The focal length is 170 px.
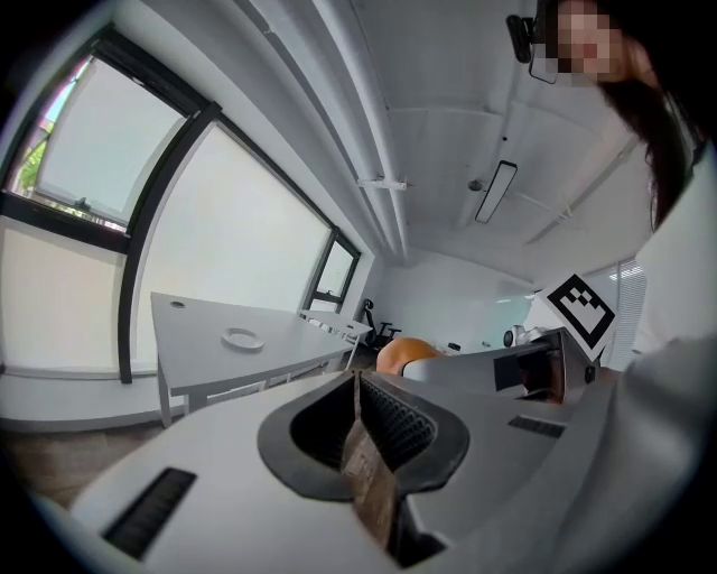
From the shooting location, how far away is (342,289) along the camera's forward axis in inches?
107.16

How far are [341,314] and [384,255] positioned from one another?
1390mm

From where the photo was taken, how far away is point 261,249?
1.27 m

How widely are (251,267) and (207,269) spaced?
1.171 feet

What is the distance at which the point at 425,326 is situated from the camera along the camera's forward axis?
312.7 cm

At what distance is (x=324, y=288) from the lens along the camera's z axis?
2.29 metres

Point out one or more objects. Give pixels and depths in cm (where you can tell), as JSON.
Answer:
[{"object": "food", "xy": [404, 355]}, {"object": "plate", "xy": [242, 338], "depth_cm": 52.2}]

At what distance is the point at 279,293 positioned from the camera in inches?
62.70

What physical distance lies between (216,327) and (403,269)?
3325 mm

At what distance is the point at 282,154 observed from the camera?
894 mm

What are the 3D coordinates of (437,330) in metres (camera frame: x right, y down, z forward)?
(1.517, 0.830, 3.040)

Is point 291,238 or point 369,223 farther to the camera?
point 369,223

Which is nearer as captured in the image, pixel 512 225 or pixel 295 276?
pixel 295 276

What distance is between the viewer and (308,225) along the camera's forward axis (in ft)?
5.48

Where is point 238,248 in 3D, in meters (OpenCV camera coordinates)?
(-0.885, -0.286, 1.071)

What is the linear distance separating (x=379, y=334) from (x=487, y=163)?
133.36 inches

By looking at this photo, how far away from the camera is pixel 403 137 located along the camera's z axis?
1.70m

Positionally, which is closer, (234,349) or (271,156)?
(234,349)
